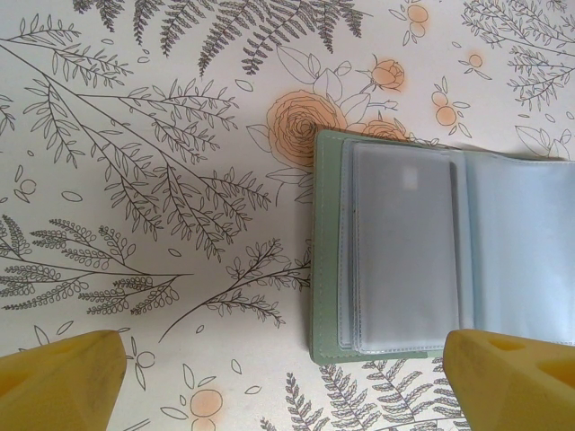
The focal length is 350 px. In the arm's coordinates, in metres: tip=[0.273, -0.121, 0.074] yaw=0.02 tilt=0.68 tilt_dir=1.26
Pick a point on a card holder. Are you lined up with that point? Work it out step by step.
Card holder: pixel (404, 251)
Where the gripper would land, going straight down: (261, 320)
Error right in the picture: about 0.066 m
Error up in the picture: about 0.029 m
Picture right, in the arm's axes = (cos(yaw), sin(yaw)) = (cos(0.02), sin(0.02)) = (1.000, 0.020)
Picture up, in the arm's axes = (-sin(yaw), cos(yaw)) = (-0.020, 1.000)
Move = error right * picture right + error up * picture up = 0.066 * (1.000, 0.020) + 0.029 * (-0.020, 1.000) = (0.065, 0.030) m
Target = tip + move = (0.273, -0.121) + (0.065, 0.030) = (0.338, -0.091) m
Distance to move = sqrt(0.065^2 + 0.030^2) = 0.072 m
Lined up (within 0.02 m)? 0.072 >= 0.02, so no
